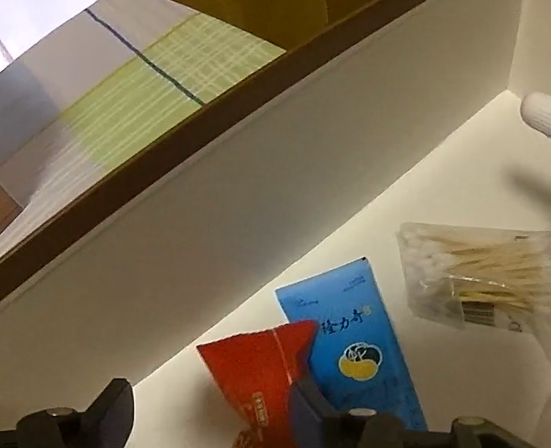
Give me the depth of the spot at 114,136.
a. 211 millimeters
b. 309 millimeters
b.

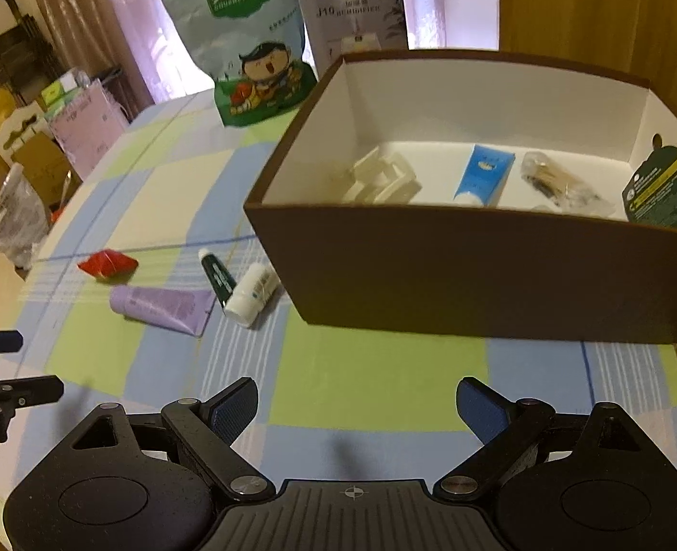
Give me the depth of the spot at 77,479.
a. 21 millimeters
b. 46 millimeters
b.

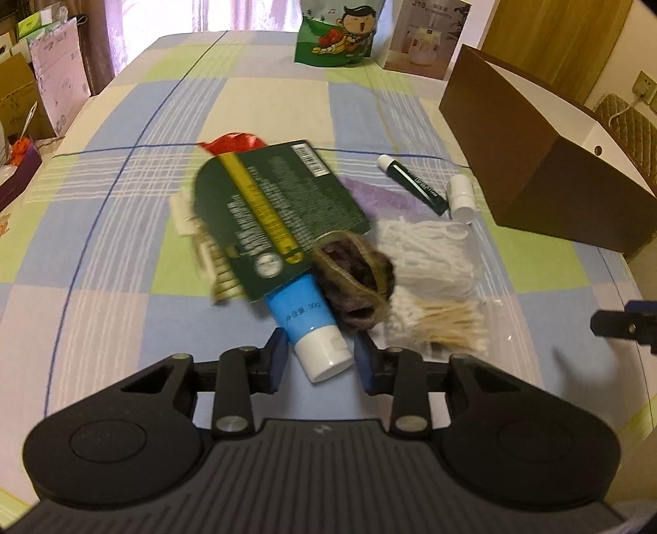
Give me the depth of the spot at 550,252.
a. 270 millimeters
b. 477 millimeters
a.

